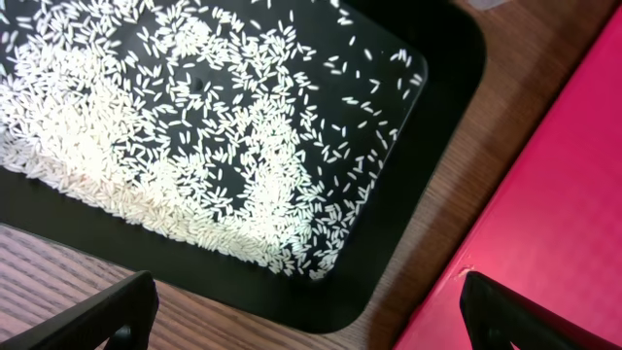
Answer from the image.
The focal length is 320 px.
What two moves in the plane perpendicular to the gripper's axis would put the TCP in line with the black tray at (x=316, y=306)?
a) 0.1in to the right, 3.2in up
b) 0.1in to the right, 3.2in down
b
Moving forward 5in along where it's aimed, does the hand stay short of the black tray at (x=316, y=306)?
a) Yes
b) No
b
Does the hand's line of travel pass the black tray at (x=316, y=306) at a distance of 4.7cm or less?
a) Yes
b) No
b
